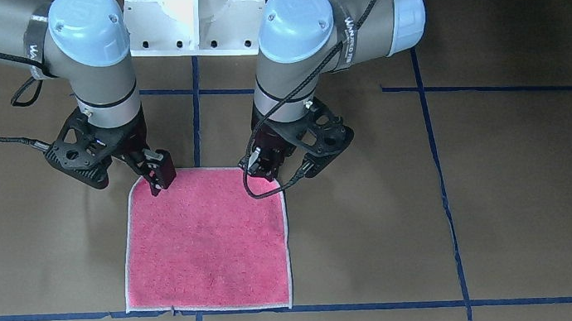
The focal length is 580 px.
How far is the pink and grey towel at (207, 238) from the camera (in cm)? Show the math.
Edge pixels: (126, 242), (288, 234)
True size ≈ 24.9 cm
Size in the image = sqrt((288 - 126)^2 + (242 - 234)^2) = 162 px
Depth = focal length * true size / size in the image = 580 * 24.9 / 162 = 89.1 cm
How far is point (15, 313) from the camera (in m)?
0.818
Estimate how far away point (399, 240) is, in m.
0.893
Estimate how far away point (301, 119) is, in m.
0.723
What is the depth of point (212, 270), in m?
0.859
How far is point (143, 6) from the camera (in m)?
1.053
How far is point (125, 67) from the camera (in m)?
0.632
